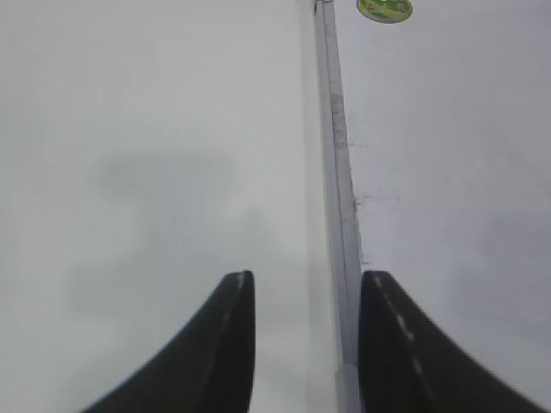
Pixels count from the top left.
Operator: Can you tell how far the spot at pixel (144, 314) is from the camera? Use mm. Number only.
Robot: 331
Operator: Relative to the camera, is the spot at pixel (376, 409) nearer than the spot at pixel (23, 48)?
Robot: yep
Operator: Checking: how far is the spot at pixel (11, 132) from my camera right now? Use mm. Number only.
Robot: 408
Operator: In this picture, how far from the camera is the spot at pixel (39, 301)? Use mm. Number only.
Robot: 334
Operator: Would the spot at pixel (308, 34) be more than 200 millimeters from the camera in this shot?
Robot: yep
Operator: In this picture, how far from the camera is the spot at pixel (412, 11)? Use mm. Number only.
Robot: 504
